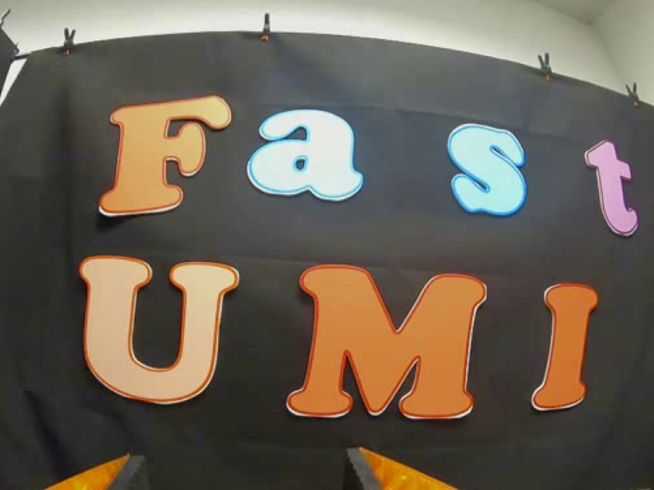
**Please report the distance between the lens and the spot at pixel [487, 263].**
852 millimetres from the camera.

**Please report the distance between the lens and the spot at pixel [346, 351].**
773 millimetres from the camera.

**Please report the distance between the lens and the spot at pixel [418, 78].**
1006 millimetres from the camera.

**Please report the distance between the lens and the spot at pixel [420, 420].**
754 millimetres from the camera.

